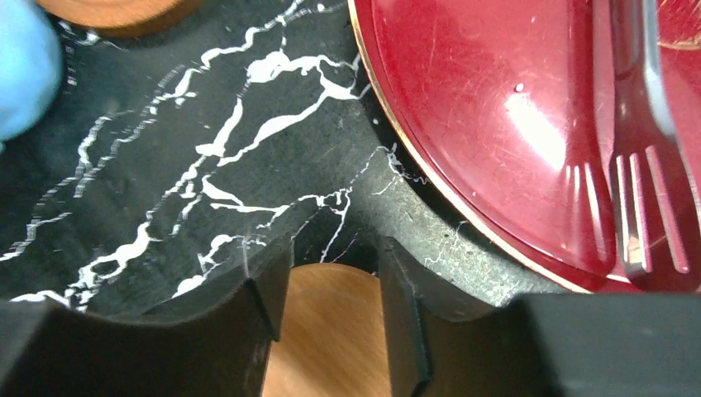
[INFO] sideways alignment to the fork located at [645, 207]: 11.9cm to the right
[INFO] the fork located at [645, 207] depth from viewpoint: 13.4cm
